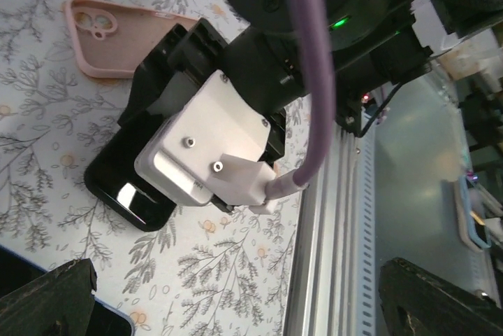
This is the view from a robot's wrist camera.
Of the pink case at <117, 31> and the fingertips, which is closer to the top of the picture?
the pink case at <117, 31>
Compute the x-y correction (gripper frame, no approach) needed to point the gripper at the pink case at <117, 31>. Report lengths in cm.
11.5 cm left; 6.7 cm up
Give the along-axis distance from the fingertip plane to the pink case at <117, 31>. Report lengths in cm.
24.5 cm
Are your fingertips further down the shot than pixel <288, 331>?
no
